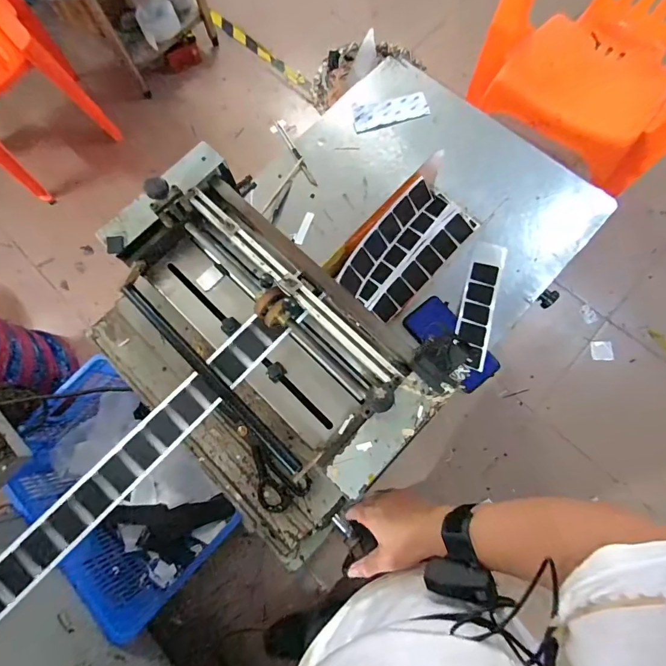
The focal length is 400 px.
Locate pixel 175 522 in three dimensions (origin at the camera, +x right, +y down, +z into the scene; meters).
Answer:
(-0.469, 0.558, 1.228)

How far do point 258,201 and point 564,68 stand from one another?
3.406ft

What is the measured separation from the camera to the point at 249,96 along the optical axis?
4.955 ft

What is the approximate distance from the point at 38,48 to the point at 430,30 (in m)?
1.363

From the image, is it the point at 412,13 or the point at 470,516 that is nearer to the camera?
the point at 470,516

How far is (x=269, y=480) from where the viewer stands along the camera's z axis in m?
0.639

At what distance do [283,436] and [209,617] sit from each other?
2.830 ft

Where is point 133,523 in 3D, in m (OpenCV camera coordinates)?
(-0.574, 0.543, 1.184)

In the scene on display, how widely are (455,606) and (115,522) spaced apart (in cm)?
106.2

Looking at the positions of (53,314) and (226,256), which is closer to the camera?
(226,256)

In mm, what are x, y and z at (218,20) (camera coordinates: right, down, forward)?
(-475, -1298, 1592)

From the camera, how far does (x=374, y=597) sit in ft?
1.699

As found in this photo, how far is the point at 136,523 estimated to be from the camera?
3.904 feet

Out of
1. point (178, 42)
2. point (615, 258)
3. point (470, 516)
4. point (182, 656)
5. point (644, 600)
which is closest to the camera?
point (644, 600)

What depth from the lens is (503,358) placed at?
4.146 ft

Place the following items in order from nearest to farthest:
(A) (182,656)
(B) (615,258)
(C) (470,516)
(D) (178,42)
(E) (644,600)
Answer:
1. (E) (644,600)
2. (C) (470,516)
3. (A) (182,656)
4. (B) (615,258)
5. (D) (178,42)

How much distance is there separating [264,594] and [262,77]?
71.65 inches

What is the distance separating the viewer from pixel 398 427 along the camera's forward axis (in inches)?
19.37

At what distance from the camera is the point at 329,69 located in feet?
4.033

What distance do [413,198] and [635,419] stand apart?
3.425 feet

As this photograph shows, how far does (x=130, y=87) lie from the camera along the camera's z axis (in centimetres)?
148.0

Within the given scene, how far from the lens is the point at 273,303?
0.555 meters
